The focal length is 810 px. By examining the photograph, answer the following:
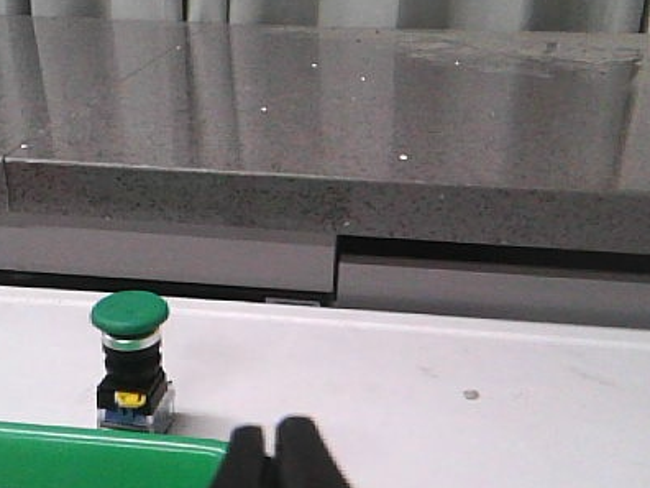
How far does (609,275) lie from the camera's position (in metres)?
0.54

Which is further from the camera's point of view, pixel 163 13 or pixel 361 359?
pixel 163 13

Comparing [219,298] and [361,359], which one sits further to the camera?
[219,298]

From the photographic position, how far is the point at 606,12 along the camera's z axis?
1.00 metres

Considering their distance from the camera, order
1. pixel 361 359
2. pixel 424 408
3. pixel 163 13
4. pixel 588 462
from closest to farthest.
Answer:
pixel 588 462, pixel 424 408, pixel 361 359, pixel 163 13

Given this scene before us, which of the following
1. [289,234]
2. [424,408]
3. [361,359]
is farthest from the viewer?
[289,234]

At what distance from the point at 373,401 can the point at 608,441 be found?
0.407ft

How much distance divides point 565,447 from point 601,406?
0.05m

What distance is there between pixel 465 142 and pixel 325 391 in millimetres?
227

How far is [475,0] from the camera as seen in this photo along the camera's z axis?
0.99 m

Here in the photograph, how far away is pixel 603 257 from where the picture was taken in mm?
539

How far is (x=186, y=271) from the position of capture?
56.8cm

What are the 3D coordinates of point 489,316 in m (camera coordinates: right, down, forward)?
(0.112, 0.050, 0.563)

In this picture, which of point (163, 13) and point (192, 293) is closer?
point (192, 293)

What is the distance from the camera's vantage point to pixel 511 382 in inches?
19.16

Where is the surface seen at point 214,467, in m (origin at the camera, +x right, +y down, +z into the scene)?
(-0.051, 0.104, 0.370)

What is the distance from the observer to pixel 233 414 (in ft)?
1.45

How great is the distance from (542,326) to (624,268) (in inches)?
2.50

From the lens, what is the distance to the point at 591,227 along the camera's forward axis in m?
0.52

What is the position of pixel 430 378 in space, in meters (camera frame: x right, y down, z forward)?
(0.063, 0.080, 0.485)

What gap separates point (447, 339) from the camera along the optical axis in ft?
1.73

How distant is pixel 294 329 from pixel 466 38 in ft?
1.85

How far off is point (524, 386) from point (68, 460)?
26.2 cm
